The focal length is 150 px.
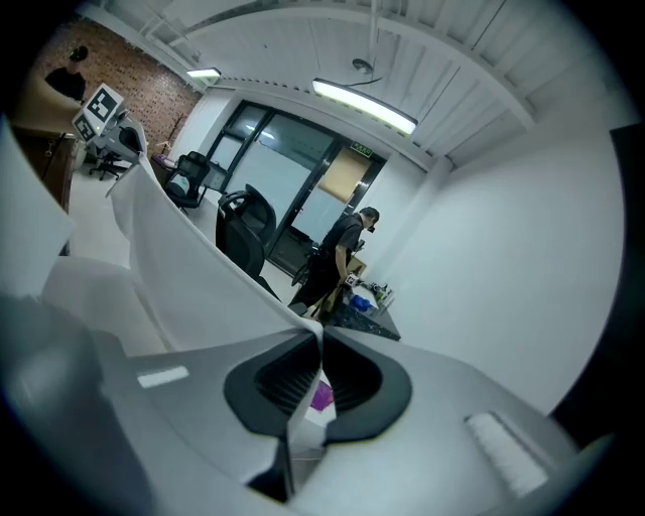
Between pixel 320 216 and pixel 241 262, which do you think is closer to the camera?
pixel 241 262

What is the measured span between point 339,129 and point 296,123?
2.893ft

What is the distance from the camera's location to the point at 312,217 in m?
2.54

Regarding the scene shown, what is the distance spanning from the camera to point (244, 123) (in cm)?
245.2

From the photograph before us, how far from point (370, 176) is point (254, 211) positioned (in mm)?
2301

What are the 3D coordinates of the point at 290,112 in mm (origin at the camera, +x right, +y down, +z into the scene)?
(-618, -2671, 2246)

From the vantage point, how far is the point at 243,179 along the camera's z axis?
262.7 cm

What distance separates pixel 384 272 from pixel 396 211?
0.88 m

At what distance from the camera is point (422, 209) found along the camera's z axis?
1703 millimetres

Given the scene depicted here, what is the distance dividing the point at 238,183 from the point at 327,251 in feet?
8.52

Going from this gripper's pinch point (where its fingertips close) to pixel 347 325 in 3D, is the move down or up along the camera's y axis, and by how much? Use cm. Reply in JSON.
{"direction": "down", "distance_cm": 41.9}

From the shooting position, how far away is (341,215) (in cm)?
246.4

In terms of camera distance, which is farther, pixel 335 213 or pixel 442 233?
pixel 335 213

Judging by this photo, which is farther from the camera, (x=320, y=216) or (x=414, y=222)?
(x=320, y=216)

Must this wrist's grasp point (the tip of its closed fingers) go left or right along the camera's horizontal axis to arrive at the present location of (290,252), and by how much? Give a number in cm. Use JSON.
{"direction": "left", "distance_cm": 59.1}

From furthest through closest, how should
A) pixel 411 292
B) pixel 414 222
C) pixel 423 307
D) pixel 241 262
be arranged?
pixel 414 222
pixel 411 292
pixel 423 307
pixel 241 262

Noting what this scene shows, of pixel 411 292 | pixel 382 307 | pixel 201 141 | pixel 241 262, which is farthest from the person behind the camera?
pixel 201 141

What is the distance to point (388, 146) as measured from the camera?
73.50 inches

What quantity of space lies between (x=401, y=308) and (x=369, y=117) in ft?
8.34

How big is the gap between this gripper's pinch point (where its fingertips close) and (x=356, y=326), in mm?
957

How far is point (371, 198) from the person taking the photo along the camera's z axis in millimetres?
2036

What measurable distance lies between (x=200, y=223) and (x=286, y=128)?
2.30m

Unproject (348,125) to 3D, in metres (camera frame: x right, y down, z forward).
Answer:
(0.380, -1.958, 1.919)

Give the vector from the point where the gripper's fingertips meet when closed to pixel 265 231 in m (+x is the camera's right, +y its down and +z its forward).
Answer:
(-0.207, -0.134, 0.434)

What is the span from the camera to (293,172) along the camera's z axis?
2475 millimetres

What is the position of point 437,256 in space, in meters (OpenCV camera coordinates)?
(0.932, 0.027, 1.072)

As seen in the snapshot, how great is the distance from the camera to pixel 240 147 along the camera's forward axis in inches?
97.79
